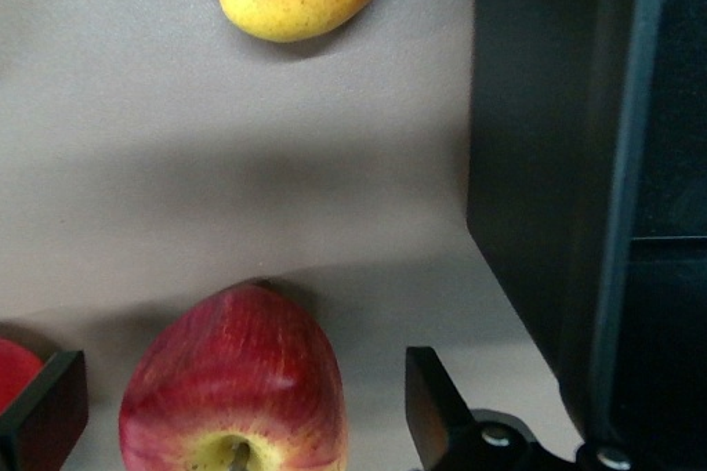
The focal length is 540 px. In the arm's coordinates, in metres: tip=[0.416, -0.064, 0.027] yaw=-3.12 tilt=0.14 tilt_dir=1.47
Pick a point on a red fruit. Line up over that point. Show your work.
Red fruit: pixel (235, 397)
Where the gripper would land: (246, 360)
Offset right in the image ≈ -0.002 m
Offset up in the image ≈ 0.004 m
Image right, in the arm's axes = (cos(yaw), sin(yaw)) = (cos(-3.12), sin(-3.12)) = (-1.000, -0.022)
Image up, in the arm's axes = (-sin(yaw), cos(yaw)) = (0.022, -1.000)
Move = offset right * image right + offset up * image up = -0.002 * (-1.000, -0.022) + 0.004 * (0.022, -1.000) = (0.002, -0.004) m
Goal = tip + move = (0.416, -0.064) + (0.002, -0.004) = (0.418, -0.068) m
Length of the move = sqrt(0.002^2 + (-0.004)^2) = 0.004 m
Lined up to begin with (within 0.02 m)? 0.004 < 0.02, so yes
